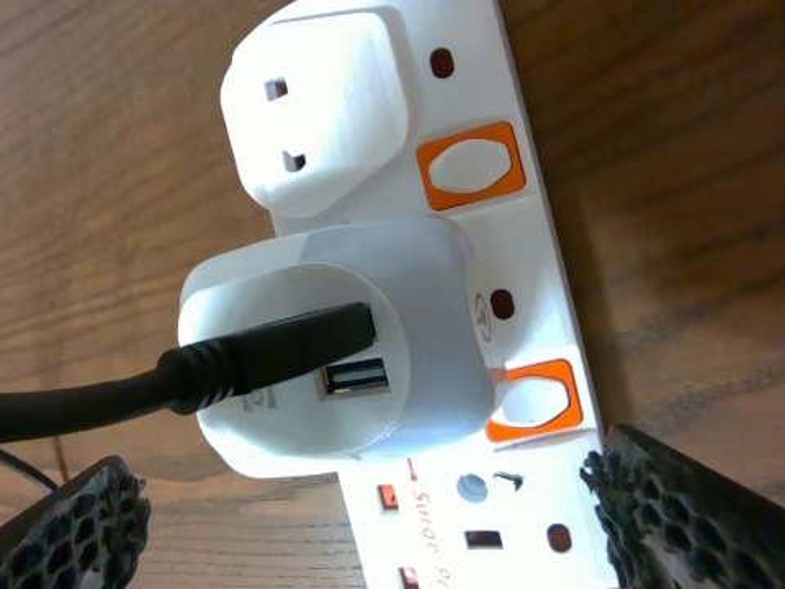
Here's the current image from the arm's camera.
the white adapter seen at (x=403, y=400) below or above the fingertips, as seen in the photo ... Above.
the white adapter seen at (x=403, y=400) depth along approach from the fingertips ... 0.5 cm.
